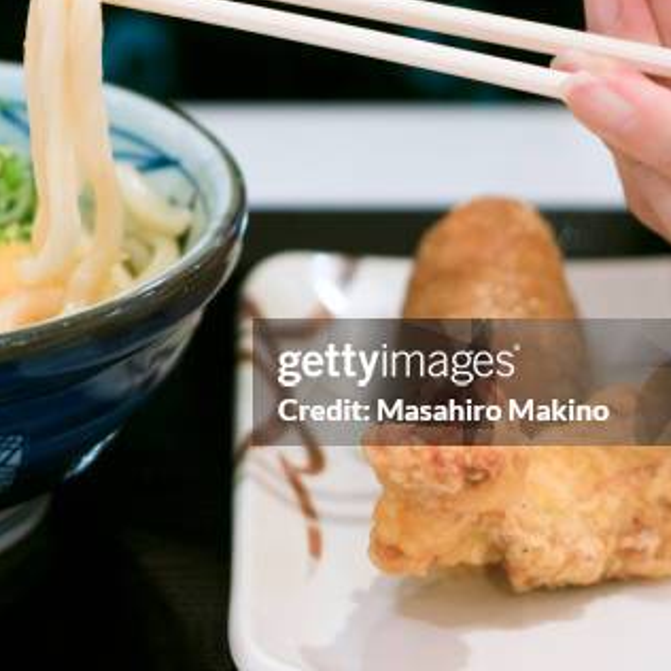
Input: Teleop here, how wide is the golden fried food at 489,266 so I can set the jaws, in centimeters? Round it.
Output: 4cm.
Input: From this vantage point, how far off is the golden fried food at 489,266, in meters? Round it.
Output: 0.58m.
